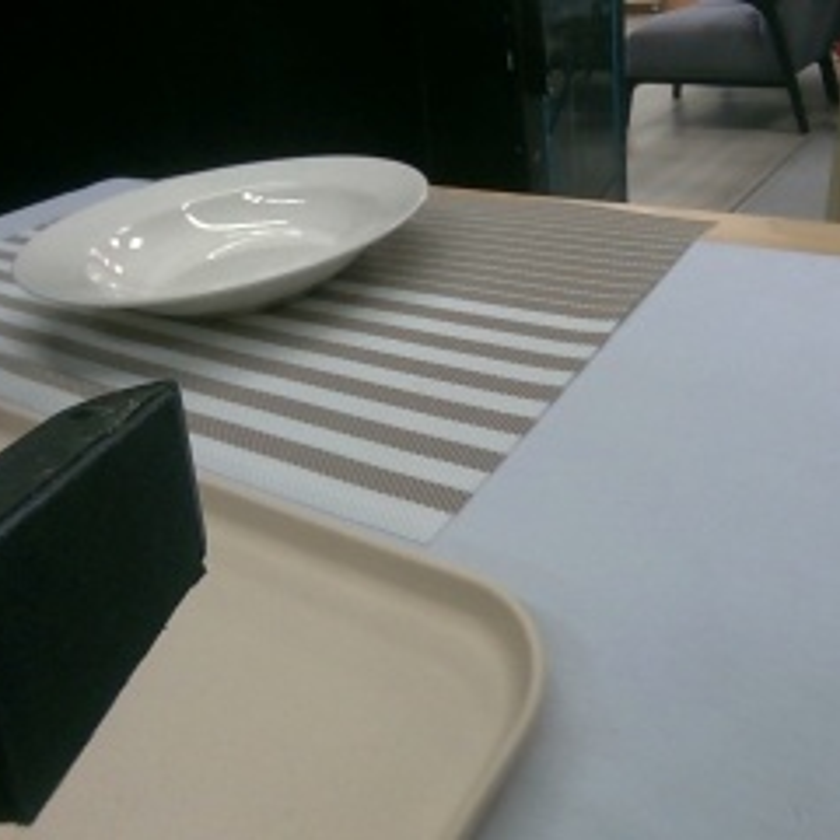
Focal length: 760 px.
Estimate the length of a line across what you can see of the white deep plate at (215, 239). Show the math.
Actual size ≈ 19.5 cm
Edge pixels: (15, 275), (419, 208)
Size in pixels = sqrt((419 - 15)^2 + (275 - 208)^2) = 410 px
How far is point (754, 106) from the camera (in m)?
3.526
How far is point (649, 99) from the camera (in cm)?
382.5
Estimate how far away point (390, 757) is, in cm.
17.0
